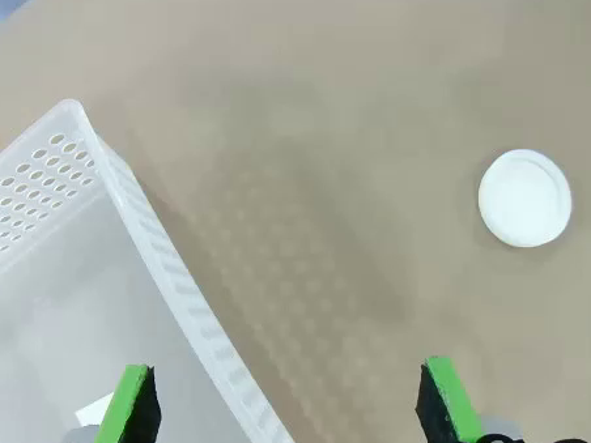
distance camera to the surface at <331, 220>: 10 inches
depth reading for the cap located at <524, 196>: 10 inches
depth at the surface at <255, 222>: 10 inches
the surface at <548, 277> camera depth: 10 inches
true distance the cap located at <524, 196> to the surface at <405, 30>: 5 inches
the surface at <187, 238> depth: 10 inches
